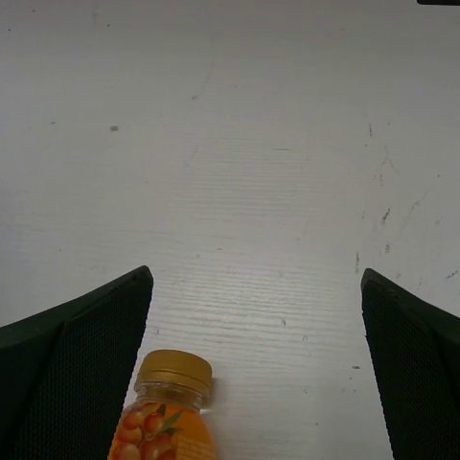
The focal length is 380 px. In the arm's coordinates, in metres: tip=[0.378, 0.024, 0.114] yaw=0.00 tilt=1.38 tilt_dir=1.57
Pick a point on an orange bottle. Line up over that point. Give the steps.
Orange bottle: at (162, 426)
Going straight down, the gripper lands at: (264, 336)
Error right in the picture: about -0.043 m
Error up in the picture: about -0.053 m
Picture right, in the arm's axes = (cos(yaw), sin(yaw)) = (cos(0.00), sin(0.00)) = (1.000, 0.000)
Picture up, in the arm's axes = (-sin(yaw), cos(yaw)) = (0.000, 1.000)
Move = error right * picture right + error up * picture up = -0.043 * (1.000, 0.000) + (-0.053) * (0.000, 1.000) = (-0.043, -0.053) m
Goal = tip + move = (0.378, 0.024) + (-0.043, -0.053) = (0.335, -0.029) m
Distance to move = sqrt((-0.043)^2 + (-0.053)^2) = 0.068 m
Lined up already (within 0.02 m)? 0.068 >= 0.02, so no
